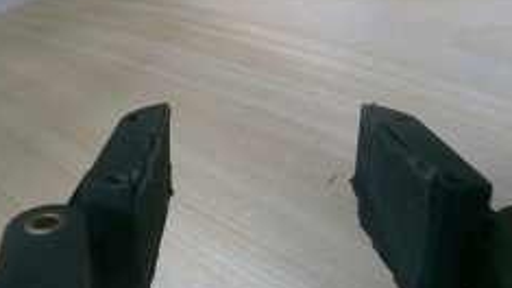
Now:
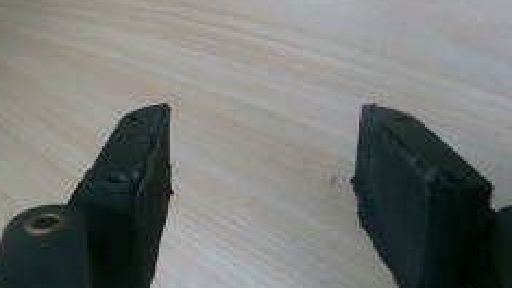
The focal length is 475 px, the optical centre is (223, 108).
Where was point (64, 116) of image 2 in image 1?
[68, 119]
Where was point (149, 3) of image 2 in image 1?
[152, 6]
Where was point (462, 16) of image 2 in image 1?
[464, 19]
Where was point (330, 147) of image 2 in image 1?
[333, 148]
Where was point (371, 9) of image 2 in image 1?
[373, 13]
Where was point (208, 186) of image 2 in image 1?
[212, 187]
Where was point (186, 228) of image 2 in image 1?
[190, 229]
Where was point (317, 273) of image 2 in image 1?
[320, 273]
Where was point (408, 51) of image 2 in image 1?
[410, 54]
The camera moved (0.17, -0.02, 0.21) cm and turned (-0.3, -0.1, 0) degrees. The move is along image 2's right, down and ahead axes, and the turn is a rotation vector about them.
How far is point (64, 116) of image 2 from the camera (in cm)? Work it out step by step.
Same point in image 1: (68, 119)
Lens distortion: small
Without the rotation = (68, 119) rotated by (0.3, 0.1, 0) degrees = (69, 117)
Disparity in x = 69 − 64 = 5 px, too small to triangulate
Estimated depth ≈ 24.1 cm
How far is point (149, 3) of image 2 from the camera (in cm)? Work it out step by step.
Same point in image 1: (152, 6)
Lens distortion: small
Without the rotation = (152, 6) rotated by (0.3, 0.1, 0) degrees = (153, 3)
Disparity in x = 153 − 149 = 4 px, too small to triangulate
Estimated depth ≈ 24.0 cm
